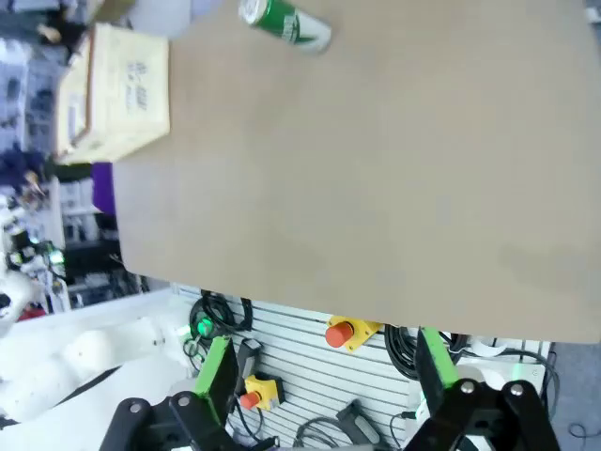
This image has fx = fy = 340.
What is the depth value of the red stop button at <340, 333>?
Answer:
53.8 centimeters
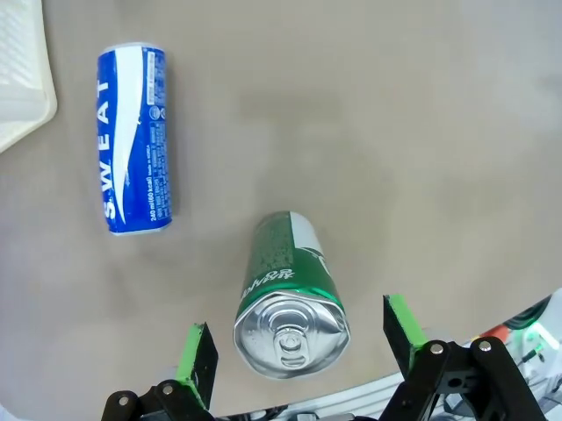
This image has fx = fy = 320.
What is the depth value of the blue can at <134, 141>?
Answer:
19.0 centimeters
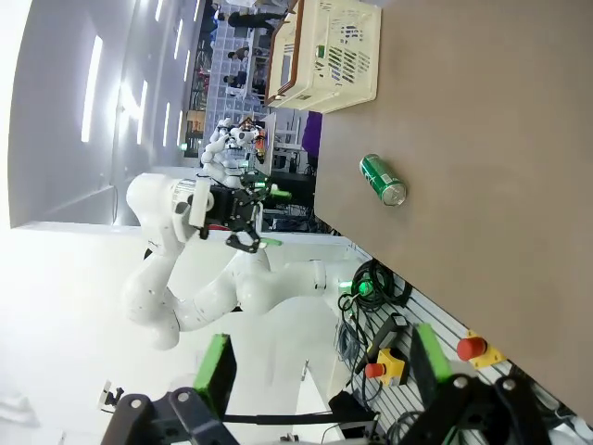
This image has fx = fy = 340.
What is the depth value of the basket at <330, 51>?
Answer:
68.2 centimeters
